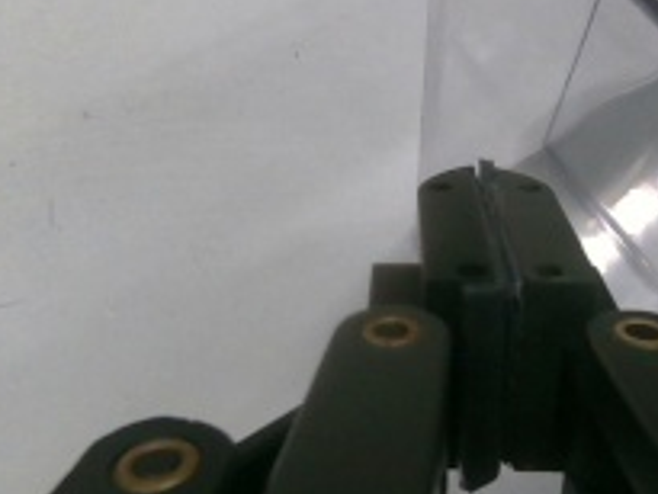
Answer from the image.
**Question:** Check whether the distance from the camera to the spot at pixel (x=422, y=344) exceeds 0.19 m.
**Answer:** No.

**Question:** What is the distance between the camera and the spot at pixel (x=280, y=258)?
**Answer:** 0.16 m.

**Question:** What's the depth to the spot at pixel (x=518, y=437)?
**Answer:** 0.09 m.

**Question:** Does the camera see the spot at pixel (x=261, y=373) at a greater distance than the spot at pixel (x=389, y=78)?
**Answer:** No.

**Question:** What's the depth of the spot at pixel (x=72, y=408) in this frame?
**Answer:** 0.15 m.

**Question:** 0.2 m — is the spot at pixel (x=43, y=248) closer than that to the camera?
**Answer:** Yes.

